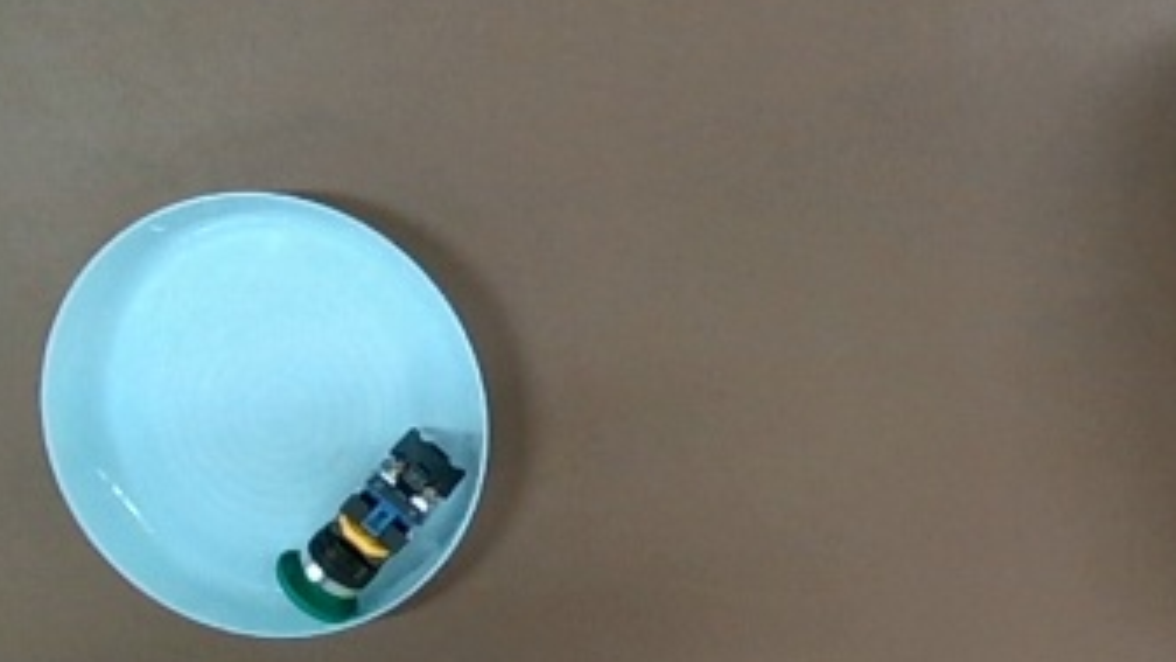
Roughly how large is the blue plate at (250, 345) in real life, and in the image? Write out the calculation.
True size ≈ 18.7 cm
Edge pixels: (101, 252), (425, 576)
Size in the image = √((425 − 101)² + (576 − 252)²) = 458 px
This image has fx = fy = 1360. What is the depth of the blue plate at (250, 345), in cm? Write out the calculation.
Depth = focal length × true size ÷ size in the image = 1360 × 18.7 ÷ 458 = 55.5 cm
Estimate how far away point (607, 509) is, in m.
0.57
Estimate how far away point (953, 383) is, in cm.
55.2
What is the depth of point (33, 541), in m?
0.59
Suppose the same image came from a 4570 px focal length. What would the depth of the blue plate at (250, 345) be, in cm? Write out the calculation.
Depth = focal length × true size ÷ size in the image = 4570 × 18.7 ÷ 458 = 186.6 cm
